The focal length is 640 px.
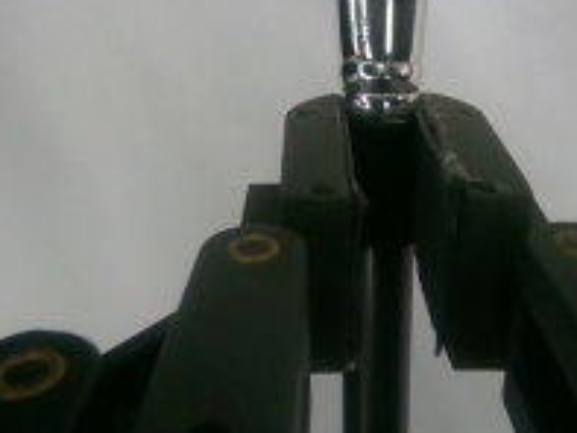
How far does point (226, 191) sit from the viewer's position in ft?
0.71

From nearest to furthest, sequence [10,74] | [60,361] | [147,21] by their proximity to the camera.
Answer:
[60,361], [147,21], [10,74]

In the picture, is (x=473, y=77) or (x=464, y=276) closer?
(x=464, y=276)

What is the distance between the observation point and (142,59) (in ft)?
0.74

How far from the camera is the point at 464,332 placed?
8.0cm

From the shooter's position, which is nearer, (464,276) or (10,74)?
(464,276)

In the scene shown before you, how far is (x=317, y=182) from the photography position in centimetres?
7.7

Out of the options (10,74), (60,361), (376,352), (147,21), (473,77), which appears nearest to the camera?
(60,361)

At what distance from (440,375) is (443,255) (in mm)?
126

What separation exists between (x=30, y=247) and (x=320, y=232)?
0.637 ft

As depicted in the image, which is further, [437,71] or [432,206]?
[437,71]

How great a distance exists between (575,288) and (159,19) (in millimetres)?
189

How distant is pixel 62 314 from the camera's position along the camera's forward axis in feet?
0.79

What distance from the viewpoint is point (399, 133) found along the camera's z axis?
85 mm

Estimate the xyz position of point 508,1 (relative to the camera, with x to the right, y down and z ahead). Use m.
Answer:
(0.066, -0.064, 0.182)

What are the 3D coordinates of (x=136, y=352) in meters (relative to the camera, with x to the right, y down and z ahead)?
(-0.016, 0.014, 0.069)

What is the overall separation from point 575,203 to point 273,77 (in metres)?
0.10

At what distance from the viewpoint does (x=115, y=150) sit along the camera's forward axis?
0.23 m

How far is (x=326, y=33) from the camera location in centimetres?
20.1

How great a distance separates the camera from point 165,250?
0.22 metres

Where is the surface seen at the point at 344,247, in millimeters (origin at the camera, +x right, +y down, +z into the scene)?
(7, 4, 77)

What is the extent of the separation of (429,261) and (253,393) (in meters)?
0.04

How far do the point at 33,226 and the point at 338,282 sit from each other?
0.19 m
